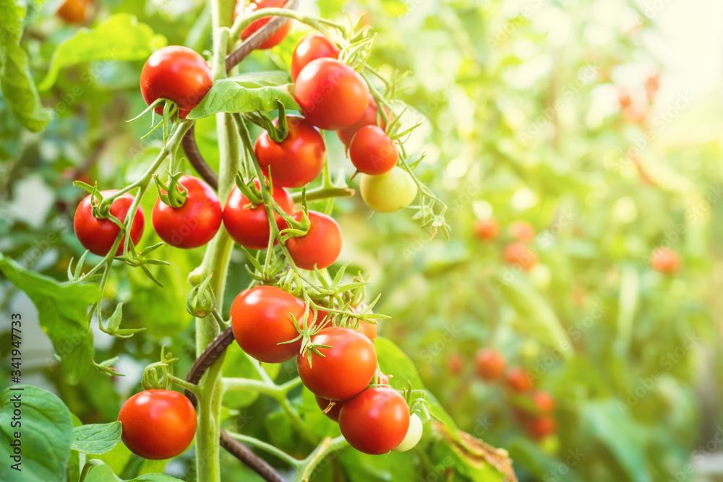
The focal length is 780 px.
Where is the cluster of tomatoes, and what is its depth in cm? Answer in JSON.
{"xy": [329, 365], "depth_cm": 29.9}
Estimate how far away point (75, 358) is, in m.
0.32
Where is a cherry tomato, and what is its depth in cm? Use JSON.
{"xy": [157, 423], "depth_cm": 31.3}
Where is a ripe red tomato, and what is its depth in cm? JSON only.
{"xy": [338, 363], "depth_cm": 29.9}
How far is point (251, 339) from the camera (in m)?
0.30
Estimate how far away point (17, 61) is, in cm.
41.8
